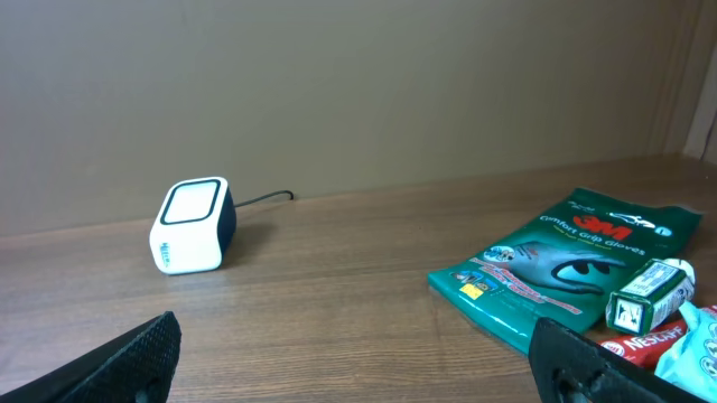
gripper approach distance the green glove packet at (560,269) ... 23 cm.
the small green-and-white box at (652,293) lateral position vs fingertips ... Right by 23 cm.
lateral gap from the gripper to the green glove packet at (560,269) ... Right by 21 cm.
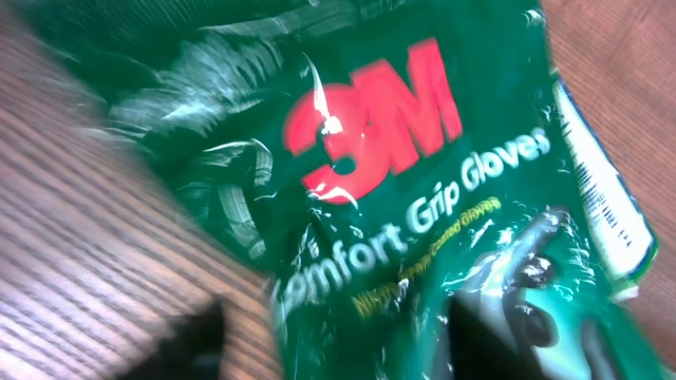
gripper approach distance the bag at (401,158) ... 6 cm.
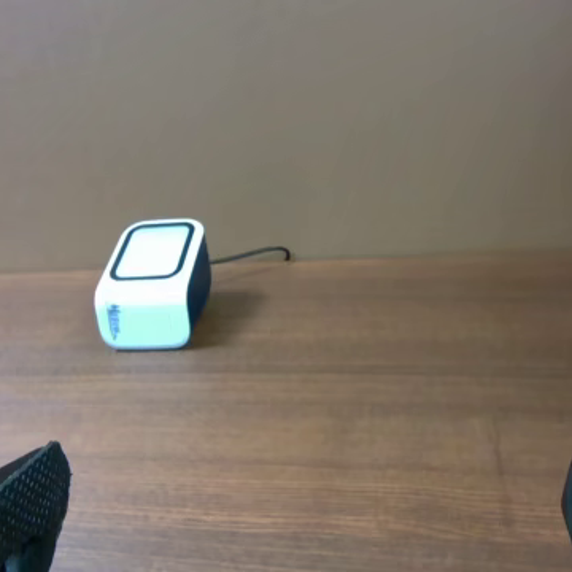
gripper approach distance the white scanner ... 36 cm.
